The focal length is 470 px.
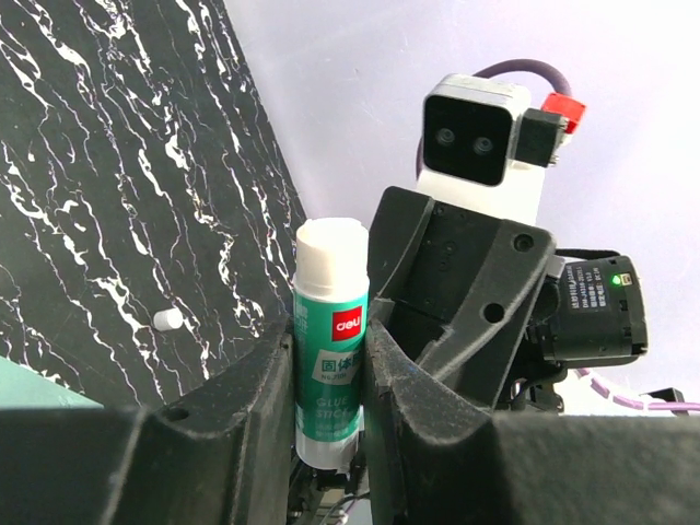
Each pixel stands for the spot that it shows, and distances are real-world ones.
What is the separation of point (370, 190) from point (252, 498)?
2.391ft

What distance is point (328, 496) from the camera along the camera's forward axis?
66.1cm

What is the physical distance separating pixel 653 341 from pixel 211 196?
687 millimetres

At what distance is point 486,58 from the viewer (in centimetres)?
65.9

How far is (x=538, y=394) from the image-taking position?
1.049 ft

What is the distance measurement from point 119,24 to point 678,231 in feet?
2.48

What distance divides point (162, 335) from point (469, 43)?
550 mm

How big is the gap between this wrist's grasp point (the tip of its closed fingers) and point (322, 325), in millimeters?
32

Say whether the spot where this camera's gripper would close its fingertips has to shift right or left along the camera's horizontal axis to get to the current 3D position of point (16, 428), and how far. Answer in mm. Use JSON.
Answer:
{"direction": "left", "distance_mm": 17}

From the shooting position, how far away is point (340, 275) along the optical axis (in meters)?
0.11

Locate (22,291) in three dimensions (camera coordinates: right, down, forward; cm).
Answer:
(-25.6, 2.3, 35.8)

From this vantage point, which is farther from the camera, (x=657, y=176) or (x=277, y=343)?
(x=657, y=176)

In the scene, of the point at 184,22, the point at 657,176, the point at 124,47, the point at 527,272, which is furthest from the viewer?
the point at 657,176

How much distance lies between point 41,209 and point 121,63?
0.20 meters

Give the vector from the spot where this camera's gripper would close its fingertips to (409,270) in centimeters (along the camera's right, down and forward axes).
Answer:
(3.3, -1.5, 6.3)

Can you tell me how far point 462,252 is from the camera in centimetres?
20.9

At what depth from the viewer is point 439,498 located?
52 mm

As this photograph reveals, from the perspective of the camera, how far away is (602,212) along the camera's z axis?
0.69 m

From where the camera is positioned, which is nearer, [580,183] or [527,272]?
[527,272]

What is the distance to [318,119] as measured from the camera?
0.76m

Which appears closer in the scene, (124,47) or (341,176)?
(124,47)

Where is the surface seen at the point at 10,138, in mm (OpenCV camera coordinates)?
(-276, -101, 373)

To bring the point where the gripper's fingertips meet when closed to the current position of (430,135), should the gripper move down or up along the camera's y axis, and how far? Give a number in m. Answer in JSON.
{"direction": "up", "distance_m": 0.079}

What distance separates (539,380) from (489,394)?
125 millimetres

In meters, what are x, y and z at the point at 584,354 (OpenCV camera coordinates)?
(0.128, 0.051, 0.260)

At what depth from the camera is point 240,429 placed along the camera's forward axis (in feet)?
0.21

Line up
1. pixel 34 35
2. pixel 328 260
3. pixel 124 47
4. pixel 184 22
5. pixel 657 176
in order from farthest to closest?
pixel 657 176 > pixel 184 22 > pixel 124 47 > pixel 34 35 > pixel 328 260
